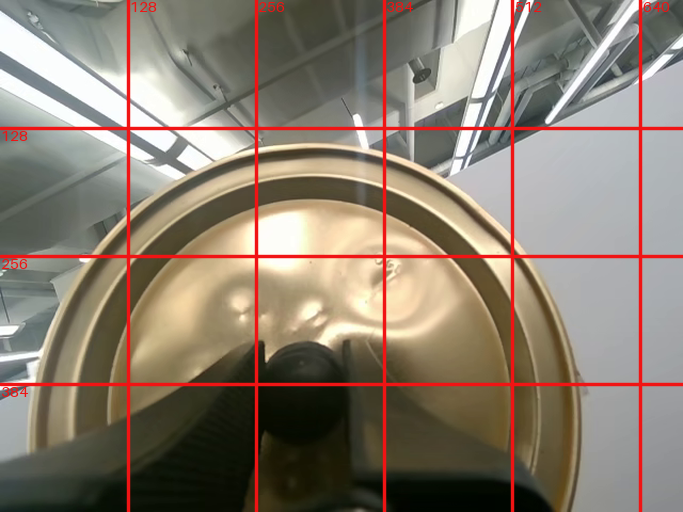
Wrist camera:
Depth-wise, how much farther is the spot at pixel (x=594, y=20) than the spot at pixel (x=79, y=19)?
0.88 m
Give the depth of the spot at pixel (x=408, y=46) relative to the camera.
2.10 m
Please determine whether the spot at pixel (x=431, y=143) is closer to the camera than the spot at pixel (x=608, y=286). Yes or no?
No
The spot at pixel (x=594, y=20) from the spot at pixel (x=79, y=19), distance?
2.58 m
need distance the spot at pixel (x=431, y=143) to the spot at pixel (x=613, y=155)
3.15 m
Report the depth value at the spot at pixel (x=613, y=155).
0.50 m
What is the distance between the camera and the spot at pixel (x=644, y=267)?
0.44 m
